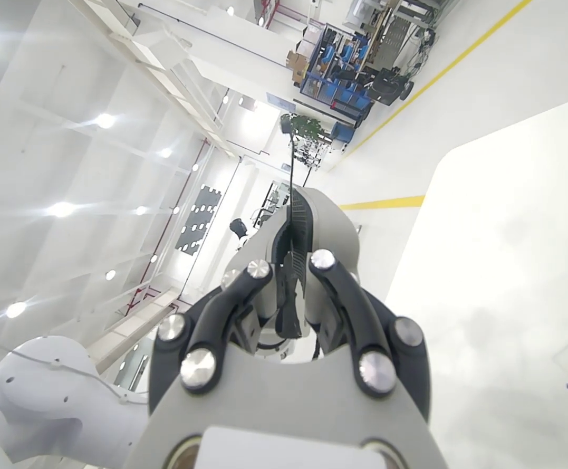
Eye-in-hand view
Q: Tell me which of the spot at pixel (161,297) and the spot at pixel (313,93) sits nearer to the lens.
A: The spot at pixel (313,93).
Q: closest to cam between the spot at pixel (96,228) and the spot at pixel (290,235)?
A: The spot at pixel (290,235).
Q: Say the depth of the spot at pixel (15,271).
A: 4.00m.
